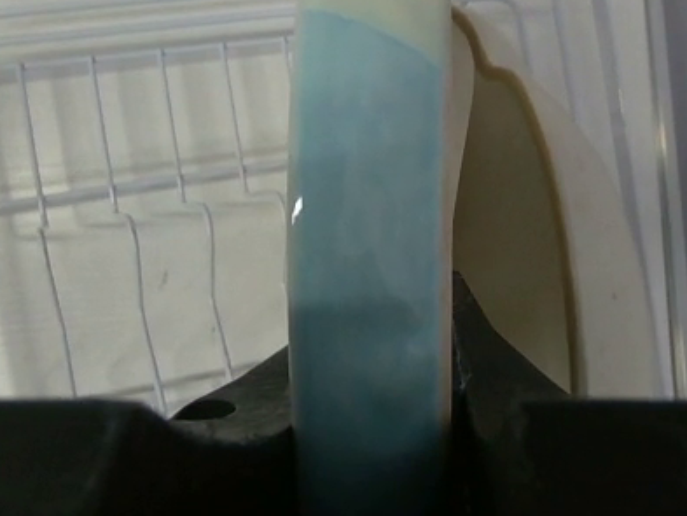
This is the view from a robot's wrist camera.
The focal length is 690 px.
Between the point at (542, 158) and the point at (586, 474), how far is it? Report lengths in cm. Roughly 11.5 cm in a straight line.
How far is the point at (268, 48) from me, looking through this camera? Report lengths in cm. Around 36.0 cm.
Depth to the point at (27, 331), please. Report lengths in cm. Approximately 35.6 cm.
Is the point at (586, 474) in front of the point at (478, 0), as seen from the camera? yes
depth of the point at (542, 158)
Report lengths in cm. 13.8 cm, roughly.
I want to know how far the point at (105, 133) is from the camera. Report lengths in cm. It's roughly 35.3 cm from the lens.
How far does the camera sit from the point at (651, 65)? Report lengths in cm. The point at (651, 65) sits about 40.4 cm away.
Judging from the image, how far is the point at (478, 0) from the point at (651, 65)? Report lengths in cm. They're about 12.6 cm apart.
